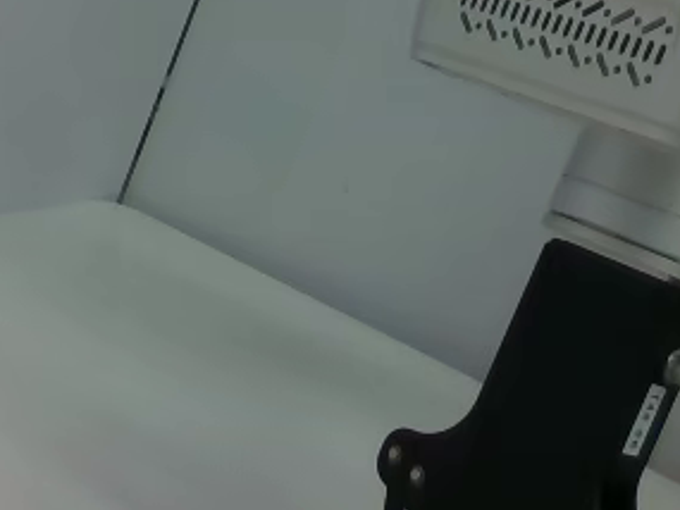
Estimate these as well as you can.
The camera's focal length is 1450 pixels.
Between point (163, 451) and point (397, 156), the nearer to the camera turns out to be point (163, 451).
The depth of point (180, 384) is 66.8 cm.
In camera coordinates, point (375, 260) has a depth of 90.8 cm.
